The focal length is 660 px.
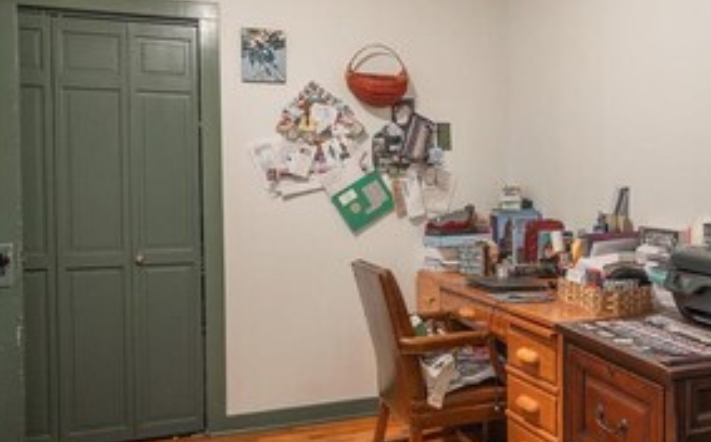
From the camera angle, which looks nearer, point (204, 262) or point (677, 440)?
point (677, 440)

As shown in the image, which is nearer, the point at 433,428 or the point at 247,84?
the point at 433,428

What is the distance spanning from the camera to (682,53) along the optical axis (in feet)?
7.55

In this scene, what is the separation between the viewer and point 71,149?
11.5ft

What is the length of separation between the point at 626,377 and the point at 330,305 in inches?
88.8

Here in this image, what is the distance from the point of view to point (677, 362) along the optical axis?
141cm

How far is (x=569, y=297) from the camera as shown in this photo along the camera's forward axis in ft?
7.44

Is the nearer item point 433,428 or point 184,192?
point 433,428

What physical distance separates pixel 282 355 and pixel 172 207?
36.8 inches

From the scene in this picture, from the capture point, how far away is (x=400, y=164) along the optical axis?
12.2ft

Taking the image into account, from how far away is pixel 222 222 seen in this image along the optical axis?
3586mm

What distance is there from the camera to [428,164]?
3.74 meters

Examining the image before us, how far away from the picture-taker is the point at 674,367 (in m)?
1.39

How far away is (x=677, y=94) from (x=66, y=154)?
9.14ft

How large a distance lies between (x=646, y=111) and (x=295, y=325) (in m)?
2.11

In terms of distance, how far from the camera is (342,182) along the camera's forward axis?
12.1ft

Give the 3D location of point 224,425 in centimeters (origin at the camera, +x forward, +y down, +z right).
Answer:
(359, 105, -62)

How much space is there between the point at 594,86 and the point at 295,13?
5.32 ft

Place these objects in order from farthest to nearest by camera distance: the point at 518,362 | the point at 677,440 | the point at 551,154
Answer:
1. the point at 551,154
2. the point at 518,362
3. the point at 677,440

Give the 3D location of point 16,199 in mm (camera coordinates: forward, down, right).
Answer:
(3277, -88, -1415)

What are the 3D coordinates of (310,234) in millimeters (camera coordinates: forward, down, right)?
(3668, 76, -196)

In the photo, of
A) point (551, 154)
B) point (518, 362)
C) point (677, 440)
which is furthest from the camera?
point (551, 154)

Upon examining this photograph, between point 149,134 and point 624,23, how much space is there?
2.33 metres
